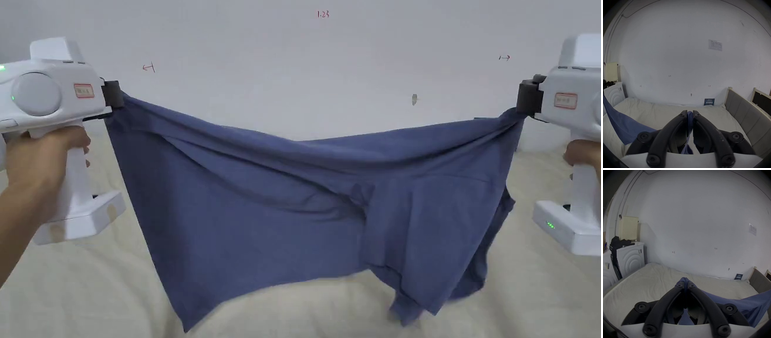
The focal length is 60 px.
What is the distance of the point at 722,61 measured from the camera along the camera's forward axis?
80.5 centimetres

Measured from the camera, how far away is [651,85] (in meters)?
0.98

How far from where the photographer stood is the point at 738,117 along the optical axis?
0.47 meters

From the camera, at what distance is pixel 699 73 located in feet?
2.89

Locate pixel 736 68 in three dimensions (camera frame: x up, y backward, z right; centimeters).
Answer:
(26.0, -80.4, 84.4)

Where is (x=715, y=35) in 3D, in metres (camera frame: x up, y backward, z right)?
(0.779, -0.703, 0.441)

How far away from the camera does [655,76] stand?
3.070 feet

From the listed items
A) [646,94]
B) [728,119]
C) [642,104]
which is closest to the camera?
[728,119]

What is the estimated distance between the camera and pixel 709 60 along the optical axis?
0.82 meters

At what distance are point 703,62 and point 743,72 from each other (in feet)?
2.59

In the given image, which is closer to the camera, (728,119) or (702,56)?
(728,119)

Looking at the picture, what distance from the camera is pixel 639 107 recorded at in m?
0.74

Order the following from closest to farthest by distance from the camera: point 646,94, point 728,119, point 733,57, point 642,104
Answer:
point 728,119 < point 733,57 < point 642,104 < point 646,94

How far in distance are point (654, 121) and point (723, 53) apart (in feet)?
4.32

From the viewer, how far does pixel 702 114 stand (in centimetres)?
73.4

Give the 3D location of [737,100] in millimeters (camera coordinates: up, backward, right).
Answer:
(-202, -562, 610)

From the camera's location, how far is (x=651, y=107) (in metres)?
0.82

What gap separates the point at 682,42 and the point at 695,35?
0.23 meters

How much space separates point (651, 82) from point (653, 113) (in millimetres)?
531

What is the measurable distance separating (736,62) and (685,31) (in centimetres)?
98.8

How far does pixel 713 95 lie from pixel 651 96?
1.10 meters

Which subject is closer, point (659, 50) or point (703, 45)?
point (703, 45)

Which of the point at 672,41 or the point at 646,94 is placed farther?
the point at 646,94
